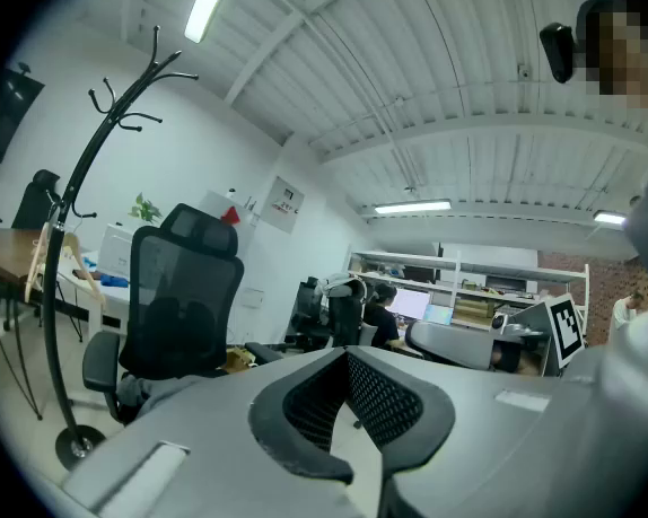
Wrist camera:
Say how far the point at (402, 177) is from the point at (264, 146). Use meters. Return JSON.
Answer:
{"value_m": 1.925}
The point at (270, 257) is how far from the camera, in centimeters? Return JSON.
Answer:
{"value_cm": 192.5}
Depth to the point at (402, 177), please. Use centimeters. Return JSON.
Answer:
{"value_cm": 218.5}
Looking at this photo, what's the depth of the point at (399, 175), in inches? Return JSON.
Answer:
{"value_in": 85.0}
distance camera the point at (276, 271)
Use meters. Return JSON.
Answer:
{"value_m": 1.988}
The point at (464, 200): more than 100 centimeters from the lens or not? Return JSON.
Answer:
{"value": true}
